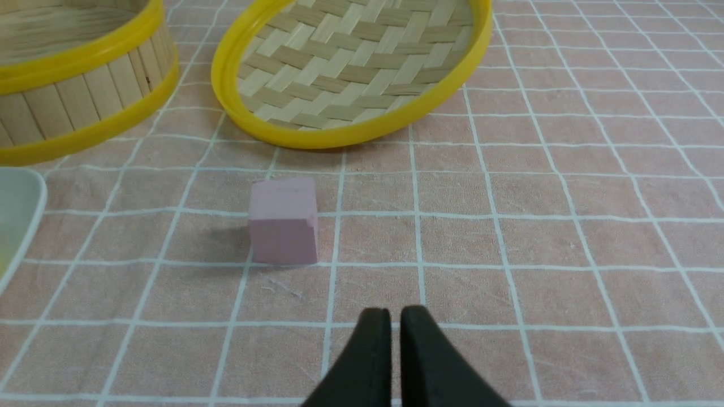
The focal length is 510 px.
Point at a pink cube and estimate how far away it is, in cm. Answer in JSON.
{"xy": [283, 207], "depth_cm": 27.4}
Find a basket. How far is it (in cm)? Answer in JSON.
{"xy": [335, 68], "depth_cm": 42.8}
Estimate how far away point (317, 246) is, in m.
0.282
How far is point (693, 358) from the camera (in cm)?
24.7
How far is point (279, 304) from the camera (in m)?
0.271
